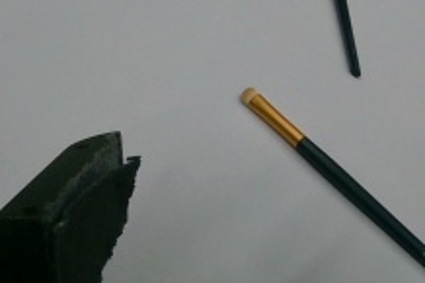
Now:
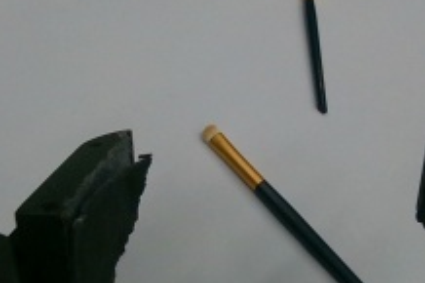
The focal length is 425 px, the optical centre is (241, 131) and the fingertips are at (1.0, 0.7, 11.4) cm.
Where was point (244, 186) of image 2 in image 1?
[285, 144]
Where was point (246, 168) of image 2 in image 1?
[286, 126]
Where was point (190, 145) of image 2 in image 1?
[229, 107]
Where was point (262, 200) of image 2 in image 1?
[306, 157]
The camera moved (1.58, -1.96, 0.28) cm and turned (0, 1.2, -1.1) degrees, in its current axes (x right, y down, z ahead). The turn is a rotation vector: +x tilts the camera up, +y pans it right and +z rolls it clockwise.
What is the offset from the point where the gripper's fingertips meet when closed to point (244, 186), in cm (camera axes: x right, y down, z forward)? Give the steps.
Same point in image 1: (285, 144)
Lens distortion: small
Corrected for the turn = (285, 144) rotated by (0, -1.2, 1.1) degrees = (276, 145)
Parallax in y = 145 - 186 = -41 px
Pixels from centre = 145 - 131 = 14 px
Depth = (focal length * move down - pixels from centre * move ahead) / parallax = (425 * (-1.96) - 14 * 0.28) / (-41) = (-833 - 3.92) / (-41) = -836.92 / (-41) = 20.4 cm
Right of the camera = (x - centre x) * depth / focal length = (244 - 241) * 20.4 / 425 = 0.1 cm
Down from the camera = (y - centre y) * depth / focal length = (186 - 131) * 20.4 / 425 = 2.6 cm
From the fingertips = (right, down, depth) - fingertips = (0.1, 2.6, 20.4) - (1.0, 0.7, 11.4) = (-0.9, 1.9, 9.0) cm
Between the fingers? no
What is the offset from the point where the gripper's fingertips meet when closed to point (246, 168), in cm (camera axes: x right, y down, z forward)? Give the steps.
Same point in image 1: (286, 126)
Lens distortion: small
Corrected for the turn = (286, 126) rotated by (0, -1.2, 1.1) degrees = (277, 127)
Parallax in y = 127 - 168 = -41 px
Pixels from centre = 127 - 131 = -4 px
Depth = (focal length * move down - pixels from centre * move ahead) / parallax = (425 * (-1.96) - (-4) * 0.28) / (-41) = (-833 - (-1.12)) / (-41) = -831.88 / (-41) = 20.3 cm
Right of the camera = (x - centre x) * depth / focal length = (246 - 241) * 20.3 / 425 = 0.2 cm
Down from the camera = (y - centre y) * depth / focal length = (168 - 131) * 20.3 / 425 = 1.8 cm
From the fingertips = (right, down, depth) - fingertips = (0.2, 1.8, 20.3) - (1.0, 0.7, 11.4) = (-0.8, 1.1, 8.9) cm
Between the fingers? no
